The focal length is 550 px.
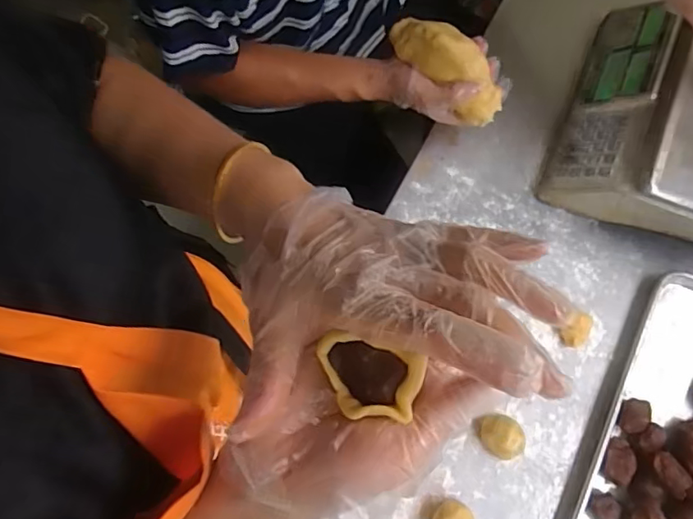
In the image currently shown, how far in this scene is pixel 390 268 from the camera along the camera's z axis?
0.28 metres

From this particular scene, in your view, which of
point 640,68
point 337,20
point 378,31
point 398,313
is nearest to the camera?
point 398,313

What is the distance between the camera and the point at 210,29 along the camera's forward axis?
2.092 feet

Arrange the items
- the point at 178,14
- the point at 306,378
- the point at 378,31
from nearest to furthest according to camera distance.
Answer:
the point at 306,378 < the point at 178,14 < the point at 378,31

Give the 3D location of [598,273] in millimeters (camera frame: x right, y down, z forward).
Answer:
(352, 20, 771)

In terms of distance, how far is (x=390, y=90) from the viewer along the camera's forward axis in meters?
0.76

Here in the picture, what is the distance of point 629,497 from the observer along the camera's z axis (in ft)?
2.21

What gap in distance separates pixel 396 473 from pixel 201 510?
108 millimetres

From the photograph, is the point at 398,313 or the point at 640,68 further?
the point at 640,68

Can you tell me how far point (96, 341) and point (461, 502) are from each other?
1.788 ft

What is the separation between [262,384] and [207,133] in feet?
0.60

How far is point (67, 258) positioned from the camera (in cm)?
28.8

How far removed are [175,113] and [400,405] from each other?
243mm

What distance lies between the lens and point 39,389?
0.28m

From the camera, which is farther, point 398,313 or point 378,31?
point 378,31

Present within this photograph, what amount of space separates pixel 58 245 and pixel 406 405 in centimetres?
19.6

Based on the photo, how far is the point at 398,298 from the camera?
264mm

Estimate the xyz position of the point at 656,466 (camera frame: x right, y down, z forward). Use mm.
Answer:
(370, 247, 657)

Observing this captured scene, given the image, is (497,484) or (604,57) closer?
(497,484)

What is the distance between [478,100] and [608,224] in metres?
0.26

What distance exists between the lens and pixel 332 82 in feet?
2.48

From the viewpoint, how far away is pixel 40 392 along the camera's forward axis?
11.08 inches

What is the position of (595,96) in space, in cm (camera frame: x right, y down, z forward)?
(36.3, -23.8, 80.3)
